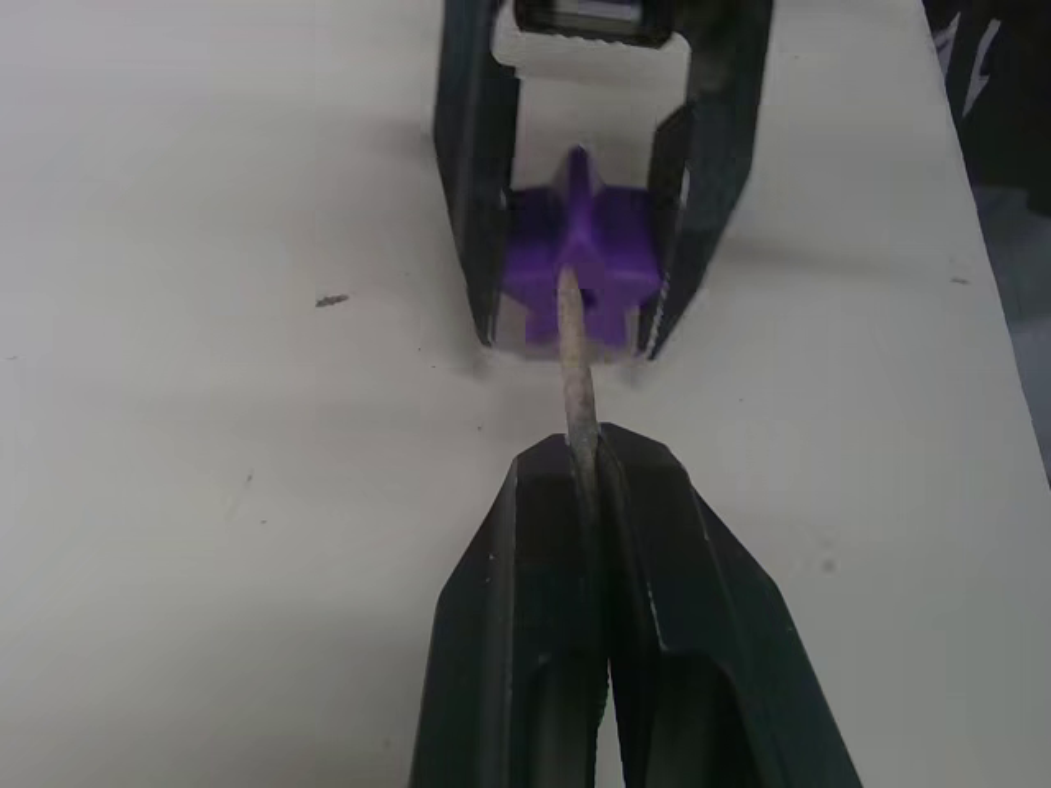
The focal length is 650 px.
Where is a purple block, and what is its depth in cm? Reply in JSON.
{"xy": [582, 222], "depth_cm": 11.7}
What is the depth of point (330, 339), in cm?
14.3
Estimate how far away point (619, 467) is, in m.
0.077
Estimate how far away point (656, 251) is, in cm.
12.2
